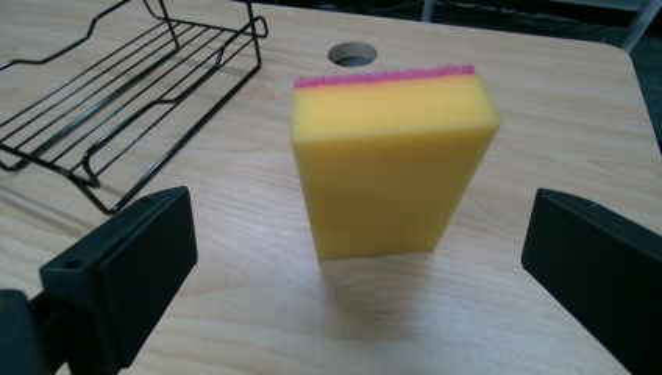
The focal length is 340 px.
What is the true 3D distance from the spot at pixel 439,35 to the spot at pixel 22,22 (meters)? 0.518 meters.
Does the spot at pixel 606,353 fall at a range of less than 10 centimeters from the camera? No.
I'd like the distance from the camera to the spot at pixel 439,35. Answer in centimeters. 35.7 centimeters.
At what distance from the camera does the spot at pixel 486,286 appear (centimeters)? 18.4 centimeters.
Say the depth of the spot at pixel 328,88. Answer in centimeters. 12.4 centimeters.
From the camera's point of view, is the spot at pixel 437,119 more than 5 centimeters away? Yes.
